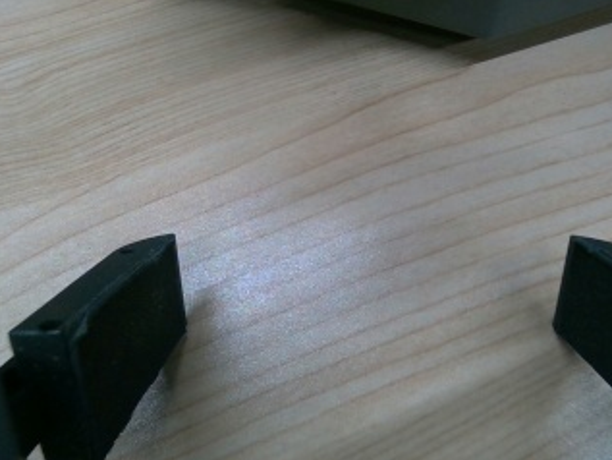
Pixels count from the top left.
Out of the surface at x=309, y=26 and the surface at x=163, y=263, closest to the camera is the surface at x=163, y=263.
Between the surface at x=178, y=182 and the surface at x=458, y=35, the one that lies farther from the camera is the surface at x=458, y=35.
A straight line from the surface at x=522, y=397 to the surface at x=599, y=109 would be 10.0 centimeters long.
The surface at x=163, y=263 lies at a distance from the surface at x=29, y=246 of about 6.0 centimeters.
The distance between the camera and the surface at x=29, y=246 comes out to 12.1 centimeters.
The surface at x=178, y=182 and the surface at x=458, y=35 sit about 11.7 centimeters from each other.
